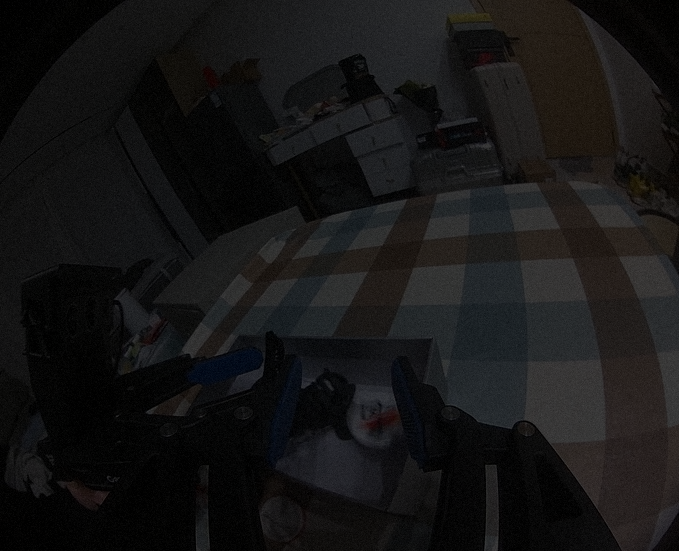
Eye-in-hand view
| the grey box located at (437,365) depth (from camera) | 140 millimetres |
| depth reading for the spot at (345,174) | 1822 millimetres |
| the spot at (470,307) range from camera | 223 millimetres |
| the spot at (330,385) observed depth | 169 millimetres |
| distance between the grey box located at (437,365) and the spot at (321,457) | 113 millimetres |
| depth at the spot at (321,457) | 170 millimetres |
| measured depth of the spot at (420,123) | 1512 millimetres |
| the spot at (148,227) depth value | 2472 millimetres |
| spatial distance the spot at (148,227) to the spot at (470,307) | 3515 millimetres |
